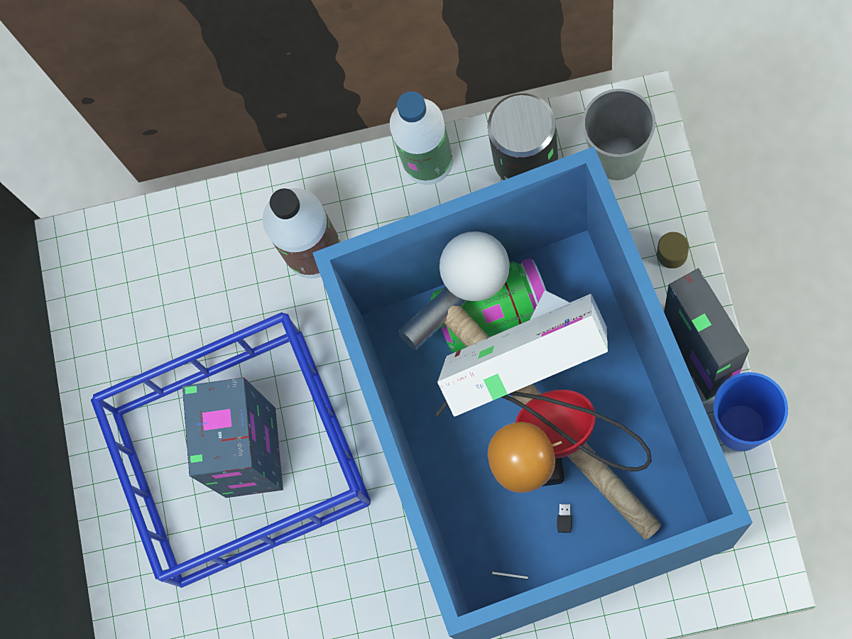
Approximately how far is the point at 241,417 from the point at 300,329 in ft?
0.690

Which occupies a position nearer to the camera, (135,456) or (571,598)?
(571,598)

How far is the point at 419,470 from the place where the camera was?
1675 mm

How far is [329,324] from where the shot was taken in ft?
5.682

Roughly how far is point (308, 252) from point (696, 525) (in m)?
0.511

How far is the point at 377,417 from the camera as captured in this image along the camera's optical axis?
1.473 meters

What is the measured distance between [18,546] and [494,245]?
55.8 cm

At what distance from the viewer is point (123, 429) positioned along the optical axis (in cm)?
171.5

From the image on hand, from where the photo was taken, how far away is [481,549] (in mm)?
1646

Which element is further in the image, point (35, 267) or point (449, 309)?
point (35, 267)

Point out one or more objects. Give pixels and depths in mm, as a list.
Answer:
- bottle [421,139]: 1640 mm

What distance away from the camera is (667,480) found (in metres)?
1.643

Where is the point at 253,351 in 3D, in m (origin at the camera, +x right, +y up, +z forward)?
(-0.194, -0.036, 1.719)

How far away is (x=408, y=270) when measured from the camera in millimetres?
1636

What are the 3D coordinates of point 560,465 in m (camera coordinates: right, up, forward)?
(0.145, -0.157, 1.638)

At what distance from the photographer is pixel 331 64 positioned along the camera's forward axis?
223.7 centimetres

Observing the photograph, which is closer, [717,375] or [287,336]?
[717,375]

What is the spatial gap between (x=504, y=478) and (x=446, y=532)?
192 millimetres
